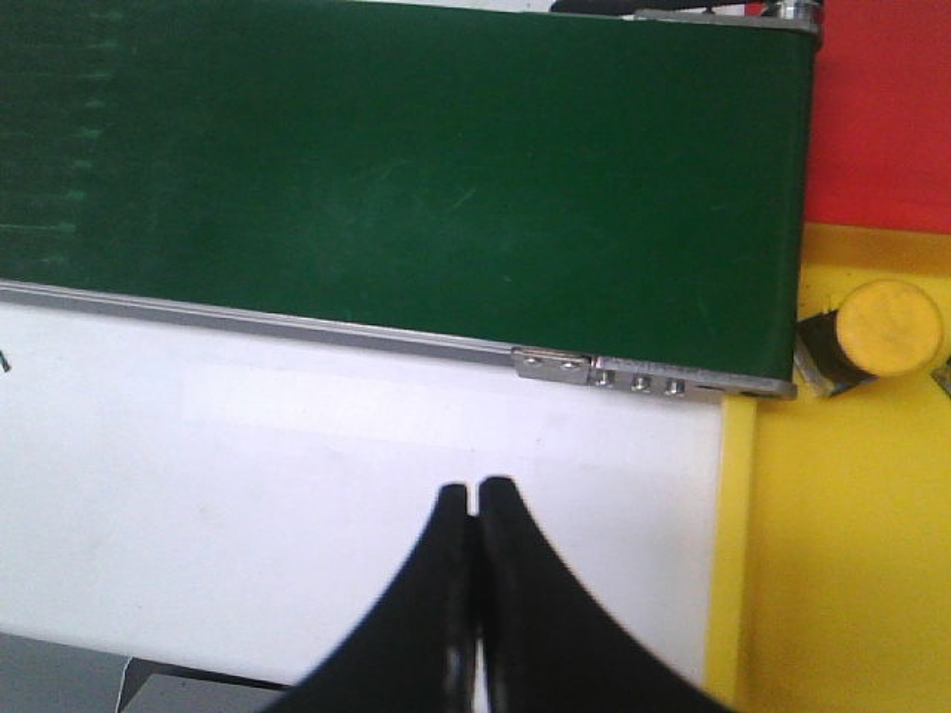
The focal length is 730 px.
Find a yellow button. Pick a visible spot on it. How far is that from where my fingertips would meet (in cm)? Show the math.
Where the fingertips would meet: pixel (489, 539), depth ~ 11.7 cm
Yellow button: pixel (889, 327), depth ~ 27.9 cm
Ahead = object depth - fingertip depth = 27.9 - 11.7 = 16.2 cm
Right of the fingertips ~ 15.5 cm
Down from the fingertips ~ -3.6 cm
Distance = sqrt(ahead**2 + right**2 + down**2) = sqrt(16.2**2 + 15.5**2 + (-3.6)**2) = 22.7 cm
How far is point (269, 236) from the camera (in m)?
0.318
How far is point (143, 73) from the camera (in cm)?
33.8
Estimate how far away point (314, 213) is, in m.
0.318
